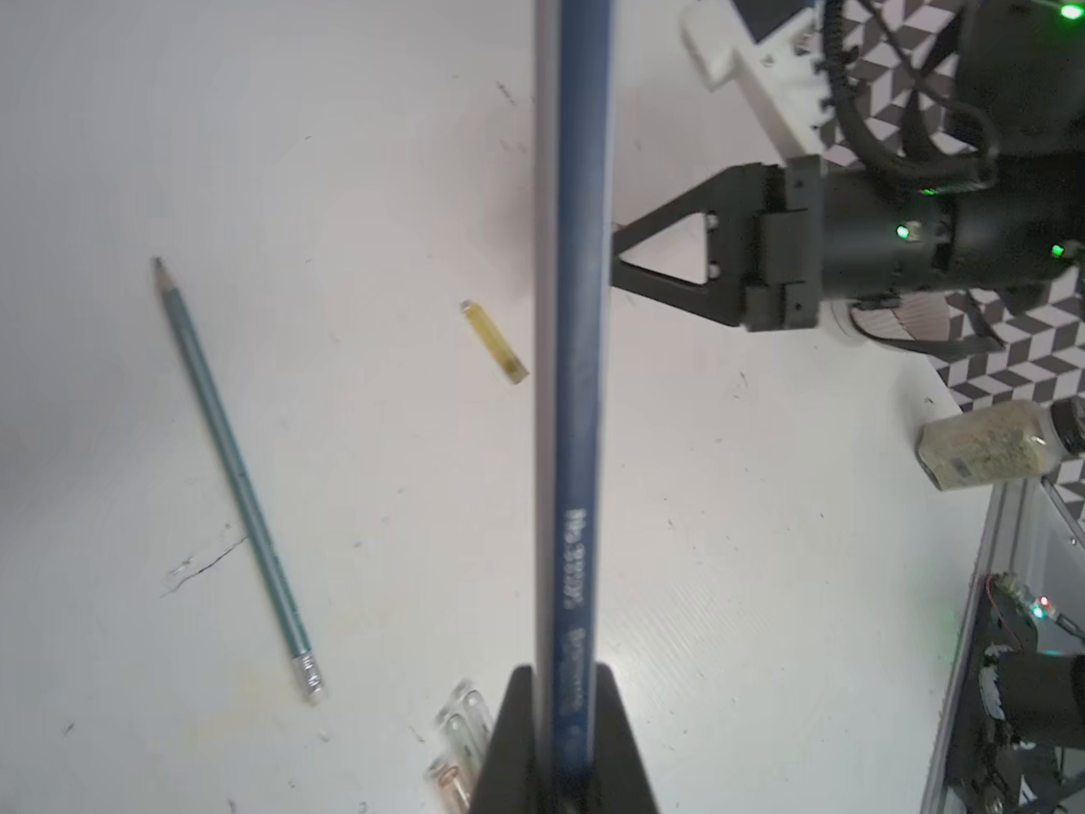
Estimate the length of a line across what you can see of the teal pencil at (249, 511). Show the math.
Physical size: about 18.9 cm
Edge pixels: (158, 258), (318, 700)
Size in the image = sqrt((318 - 158)^2 + (700 - 258)^2) = 470 px
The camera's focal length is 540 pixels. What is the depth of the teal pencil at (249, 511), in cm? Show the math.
Distance = focal length * physical size / size in the image = 540 * 18.9 / 470 = 21.7 cm
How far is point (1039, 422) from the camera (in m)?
0.444
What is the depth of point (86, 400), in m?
0.213
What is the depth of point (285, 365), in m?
0.254
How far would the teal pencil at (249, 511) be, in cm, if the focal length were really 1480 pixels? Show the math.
Distance = focal length * physical size / size in the image = 1480 * 18.9 / 470 = 59.5 cm
